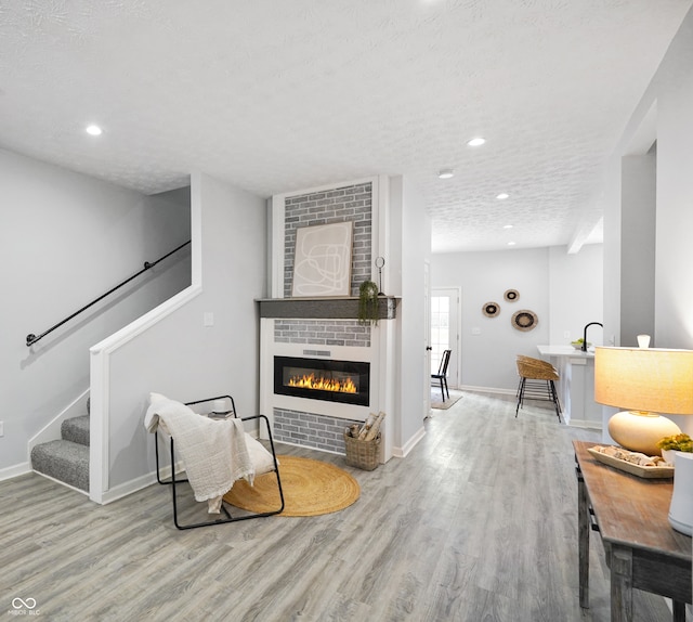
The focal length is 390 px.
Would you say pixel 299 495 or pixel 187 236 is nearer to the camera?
pixel 299 495

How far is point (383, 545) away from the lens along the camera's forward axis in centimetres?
231

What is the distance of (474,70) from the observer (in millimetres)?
2105

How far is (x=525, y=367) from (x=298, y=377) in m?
3.39

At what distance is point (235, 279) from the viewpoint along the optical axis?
4.03m

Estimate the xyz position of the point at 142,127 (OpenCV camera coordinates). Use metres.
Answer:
(-1.43, -1.29, 2.76)

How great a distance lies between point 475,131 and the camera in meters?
2.80

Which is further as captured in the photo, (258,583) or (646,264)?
(646,264)

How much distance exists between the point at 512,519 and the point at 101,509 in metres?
2.79

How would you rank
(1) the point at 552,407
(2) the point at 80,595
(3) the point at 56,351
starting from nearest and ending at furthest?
1. (2) the point at 80,595
2. (3) the point at 56,351
3. (1) the point at 552,407

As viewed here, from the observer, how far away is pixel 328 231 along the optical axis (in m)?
3.96

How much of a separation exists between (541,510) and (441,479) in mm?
776

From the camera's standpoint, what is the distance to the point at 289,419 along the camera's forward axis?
4.16 metres

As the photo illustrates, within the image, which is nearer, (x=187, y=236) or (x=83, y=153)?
(x=83, y=153)

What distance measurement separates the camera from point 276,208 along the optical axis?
430 cm

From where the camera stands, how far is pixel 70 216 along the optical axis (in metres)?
3.57

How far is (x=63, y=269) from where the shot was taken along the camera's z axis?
3.51m

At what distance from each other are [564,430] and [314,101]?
4.55 m

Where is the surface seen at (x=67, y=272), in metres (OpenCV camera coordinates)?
(-2.52, -0.35, 3.55)

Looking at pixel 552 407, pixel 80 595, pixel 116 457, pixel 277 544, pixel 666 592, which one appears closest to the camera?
pixel 666 592

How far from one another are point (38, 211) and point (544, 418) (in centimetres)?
607

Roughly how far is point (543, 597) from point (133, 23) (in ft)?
10.7

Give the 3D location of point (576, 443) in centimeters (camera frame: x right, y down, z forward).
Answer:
(112, 65, 192)
